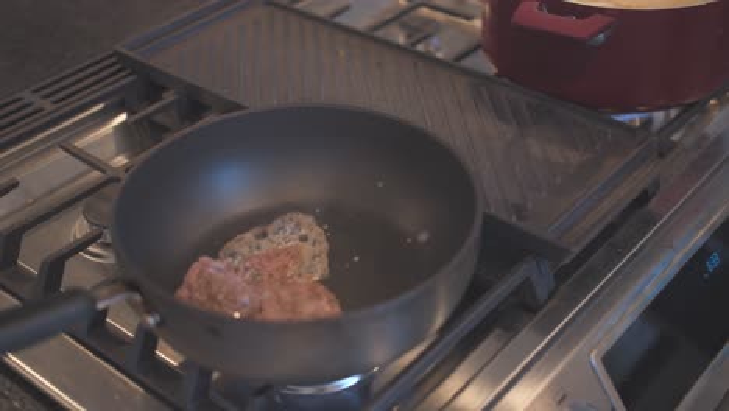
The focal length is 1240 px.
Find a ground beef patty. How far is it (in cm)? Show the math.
Position in the image: (262, 284)
Endpoints: (183, 282), (331, 291)
Size in the image = √((331 − 183)² + (291 − 282)²) = 148 px
Actual size ≈ 10.9 cm
Depth = focal length × actual size / size in the image = 1240 × 10.9 / 148 = 91.3 cm
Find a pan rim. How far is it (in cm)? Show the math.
Position in the image: (324, 321)
Endpoints: (112, 240), (480, 206)
Size in the image = √((480 − 112)² + (240 − 206)²) = 370 px
Actual size ≈ 25.6 cm
Depth = focal length × actual size / size in the image = 1240 × 25.6 / 370 = 85.8 cm
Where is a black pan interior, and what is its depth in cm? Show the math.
Position in the image: (310, 175)
Endpoints: (120, 196), (475, 200)
Size in the image = √((475 − 120)² + (200 − 196)²) = 355 px
Actual size ≈ 29.5 cm
Depth = focal length × actual size / size in the image = 1240 × 29.5 / 355 = 103.0 cm
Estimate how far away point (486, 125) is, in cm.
114.2
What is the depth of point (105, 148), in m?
1.223
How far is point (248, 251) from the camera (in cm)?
100.7
